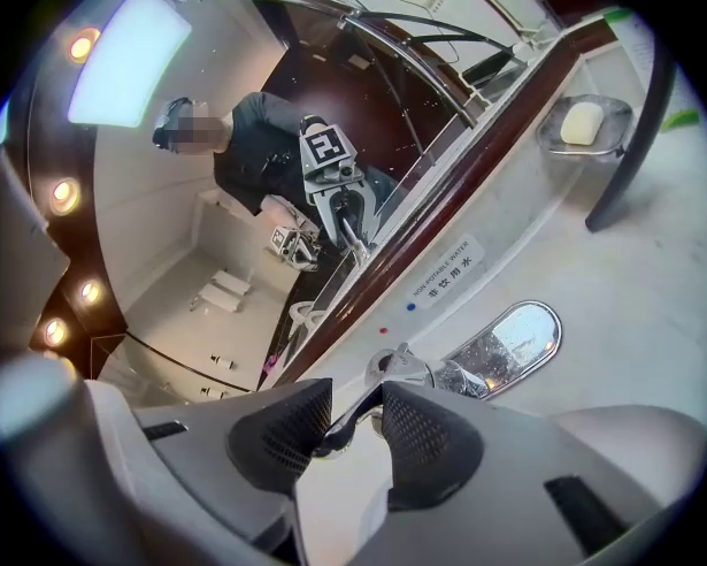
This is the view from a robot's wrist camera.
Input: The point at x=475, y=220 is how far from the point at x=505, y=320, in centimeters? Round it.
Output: 11 centimeters
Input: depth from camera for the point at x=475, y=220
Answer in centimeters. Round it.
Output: 14 centimeters
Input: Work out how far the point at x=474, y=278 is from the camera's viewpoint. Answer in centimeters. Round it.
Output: 18 centimeters
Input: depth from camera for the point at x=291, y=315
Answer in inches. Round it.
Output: 62 inches
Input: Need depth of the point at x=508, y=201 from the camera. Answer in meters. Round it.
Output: 0.13 meters
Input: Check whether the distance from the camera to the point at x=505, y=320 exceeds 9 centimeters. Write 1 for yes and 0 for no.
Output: 1
